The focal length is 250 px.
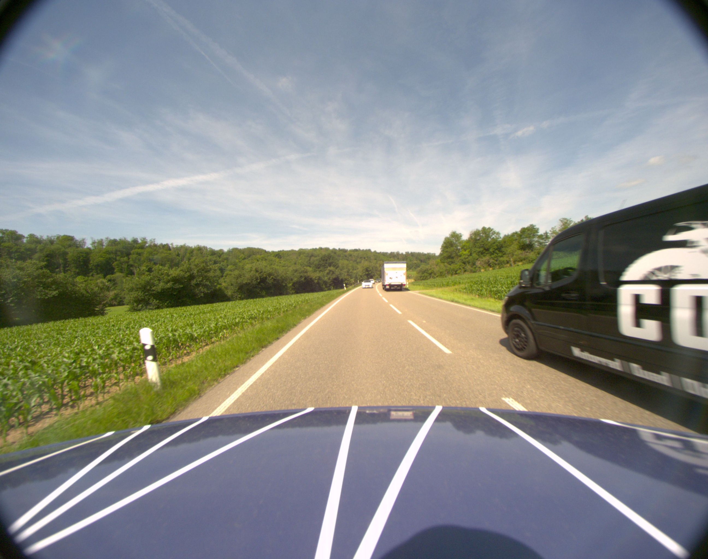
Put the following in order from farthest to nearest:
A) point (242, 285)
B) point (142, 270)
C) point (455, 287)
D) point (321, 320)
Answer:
point (242, 285) → point (142, 270) → point (455, 287) → point (321, 320)

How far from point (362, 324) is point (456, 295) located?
14.0m

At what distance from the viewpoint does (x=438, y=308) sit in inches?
527

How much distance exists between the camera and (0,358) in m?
10.0

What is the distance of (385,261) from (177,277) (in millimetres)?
41627

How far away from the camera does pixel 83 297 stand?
36505 mm

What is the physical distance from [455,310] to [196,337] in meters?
11.2

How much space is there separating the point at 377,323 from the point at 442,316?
3245 millimetres

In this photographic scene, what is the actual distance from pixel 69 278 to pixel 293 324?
45.8 m

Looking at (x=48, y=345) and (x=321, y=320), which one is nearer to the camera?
(x=321, y=320)

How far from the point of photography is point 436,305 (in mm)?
14677

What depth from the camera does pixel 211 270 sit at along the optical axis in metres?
52.8

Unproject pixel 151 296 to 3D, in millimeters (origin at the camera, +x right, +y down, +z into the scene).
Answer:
(-37379, 2638, 45553)

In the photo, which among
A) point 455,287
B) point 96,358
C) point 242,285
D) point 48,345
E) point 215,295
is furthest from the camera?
point 242,285

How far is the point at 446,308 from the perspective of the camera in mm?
13342

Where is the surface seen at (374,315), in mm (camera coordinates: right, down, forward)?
(887, 1519, 11528)

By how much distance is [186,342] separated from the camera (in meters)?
8.41

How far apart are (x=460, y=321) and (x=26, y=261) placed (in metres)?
53.1

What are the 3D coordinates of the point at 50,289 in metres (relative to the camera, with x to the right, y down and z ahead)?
(-40.27, 0.97, 32.87)

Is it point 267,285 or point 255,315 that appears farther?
point 267,285

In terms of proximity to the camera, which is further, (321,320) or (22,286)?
(22,286)

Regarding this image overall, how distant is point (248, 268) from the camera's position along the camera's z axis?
66.4 meters

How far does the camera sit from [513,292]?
612 inches
